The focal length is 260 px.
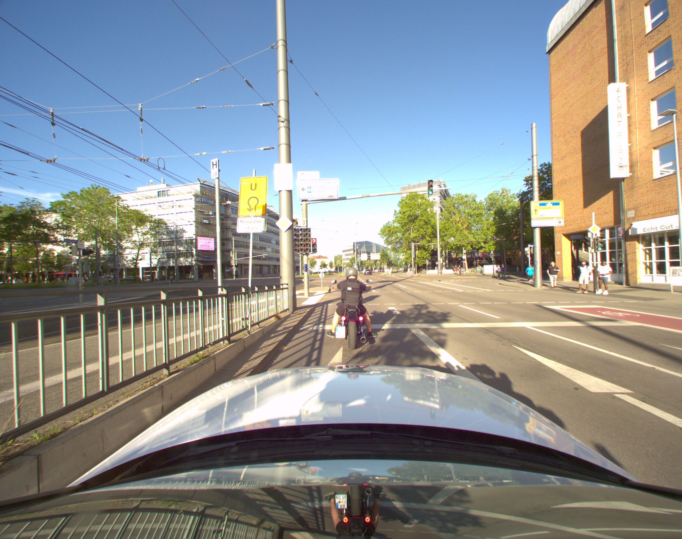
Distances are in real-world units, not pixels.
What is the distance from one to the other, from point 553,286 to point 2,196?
39.5 metres

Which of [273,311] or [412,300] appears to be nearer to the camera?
[273,311]

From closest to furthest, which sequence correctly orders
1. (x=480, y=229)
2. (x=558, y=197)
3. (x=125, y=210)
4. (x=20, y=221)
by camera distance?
(x=558, y=197)
(x=20, y=221)
(x=125, y=210)
(x=480, y=229)

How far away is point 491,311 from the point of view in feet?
29.0

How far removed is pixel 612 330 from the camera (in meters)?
6.01

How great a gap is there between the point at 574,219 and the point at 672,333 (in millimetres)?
18107

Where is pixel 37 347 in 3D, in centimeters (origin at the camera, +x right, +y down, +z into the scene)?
(-525, 133, 435)

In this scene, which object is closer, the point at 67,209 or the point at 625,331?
the point at 625,331

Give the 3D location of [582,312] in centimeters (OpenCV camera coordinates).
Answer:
(791, 146, 854)

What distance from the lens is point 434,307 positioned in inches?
398

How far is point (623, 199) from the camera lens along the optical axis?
52.6 feet

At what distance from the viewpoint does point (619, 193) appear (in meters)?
16.4

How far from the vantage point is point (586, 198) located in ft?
61.4

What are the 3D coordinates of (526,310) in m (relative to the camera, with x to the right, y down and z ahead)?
(6.36, 1.48, 8.97)

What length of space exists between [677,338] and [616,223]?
1616 cm

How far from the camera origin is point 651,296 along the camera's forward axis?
11790mm

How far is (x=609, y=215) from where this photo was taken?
17.1 m

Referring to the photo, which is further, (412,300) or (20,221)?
(20,221)

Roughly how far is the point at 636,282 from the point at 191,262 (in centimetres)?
7547

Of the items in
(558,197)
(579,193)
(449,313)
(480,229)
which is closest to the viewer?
(449,313)

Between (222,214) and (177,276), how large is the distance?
7476 cm

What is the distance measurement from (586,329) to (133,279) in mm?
66724

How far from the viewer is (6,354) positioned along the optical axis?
4930mm
